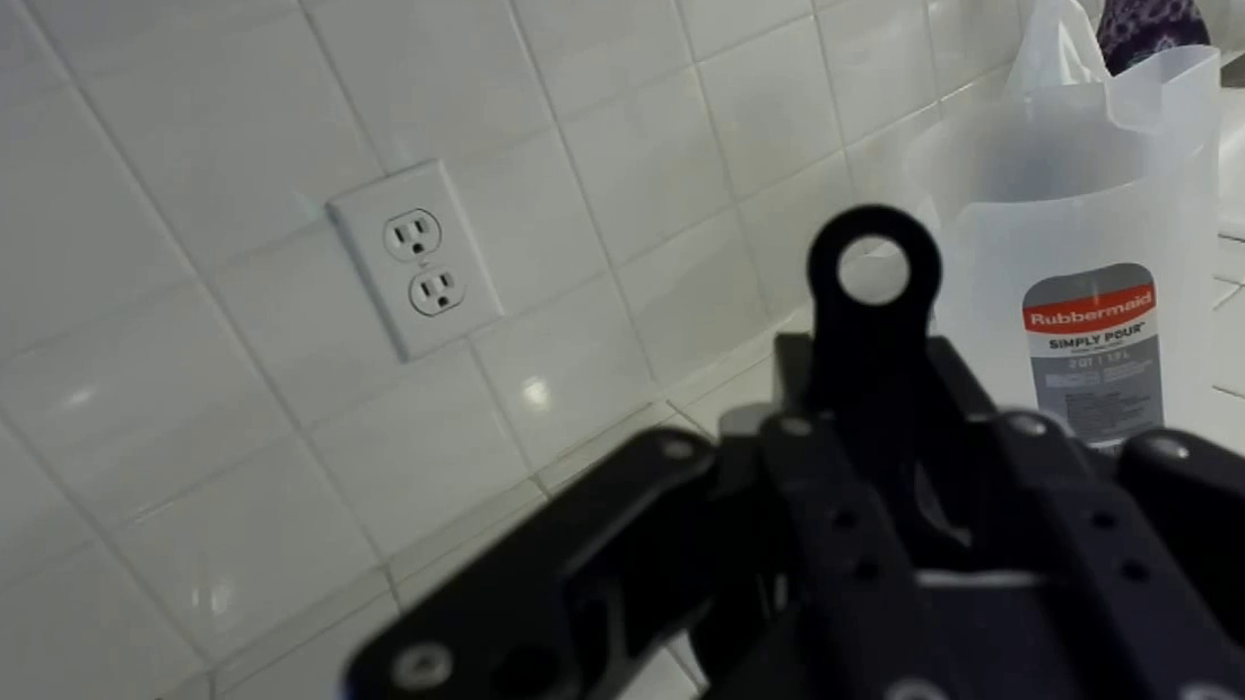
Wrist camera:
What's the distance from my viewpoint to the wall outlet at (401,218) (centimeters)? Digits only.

50.2

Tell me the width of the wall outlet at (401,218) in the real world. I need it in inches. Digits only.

2.7

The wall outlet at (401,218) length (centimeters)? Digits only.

11.1

